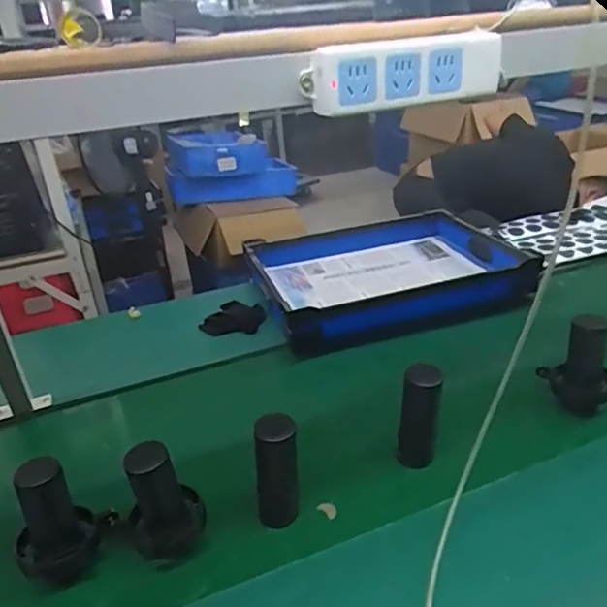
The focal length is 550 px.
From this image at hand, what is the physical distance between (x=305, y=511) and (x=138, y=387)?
1.577 ft

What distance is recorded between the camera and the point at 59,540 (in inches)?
27.63

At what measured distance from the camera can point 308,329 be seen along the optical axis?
3.707 feet

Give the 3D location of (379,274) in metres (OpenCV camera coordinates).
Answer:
(0.213, -0.080, 1.528)

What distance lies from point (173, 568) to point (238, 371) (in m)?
0.493

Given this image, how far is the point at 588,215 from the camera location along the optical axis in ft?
5.614

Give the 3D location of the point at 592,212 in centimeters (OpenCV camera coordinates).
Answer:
(92.1, -28.8, 173.9)

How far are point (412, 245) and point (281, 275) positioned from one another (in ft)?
1.368

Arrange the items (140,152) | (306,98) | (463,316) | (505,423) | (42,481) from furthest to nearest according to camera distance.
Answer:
(140,152)
(463,316)
(505,423)
(42,481)
(306,98)

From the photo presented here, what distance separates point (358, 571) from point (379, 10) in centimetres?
62.8

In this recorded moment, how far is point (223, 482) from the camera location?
88.8cm

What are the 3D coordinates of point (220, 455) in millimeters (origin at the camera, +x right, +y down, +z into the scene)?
(-136, 249, 896)

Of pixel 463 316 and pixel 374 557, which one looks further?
pixel 463 316

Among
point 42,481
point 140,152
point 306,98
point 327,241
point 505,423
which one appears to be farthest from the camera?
point 140,152

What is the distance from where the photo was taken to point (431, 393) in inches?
31.21

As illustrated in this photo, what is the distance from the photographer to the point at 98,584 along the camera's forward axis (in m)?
0.717

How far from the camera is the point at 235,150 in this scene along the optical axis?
112.45 inches

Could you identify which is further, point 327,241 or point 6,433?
point 327,241

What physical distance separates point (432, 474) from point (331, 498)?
0.165 m

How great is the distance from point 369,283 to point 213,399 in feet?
1.842

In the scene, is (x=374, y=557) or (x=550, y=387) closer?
(x=374, y=557)

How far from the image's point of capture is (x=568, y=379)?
0.934 metres

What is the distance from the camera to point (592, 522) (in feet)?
2.410
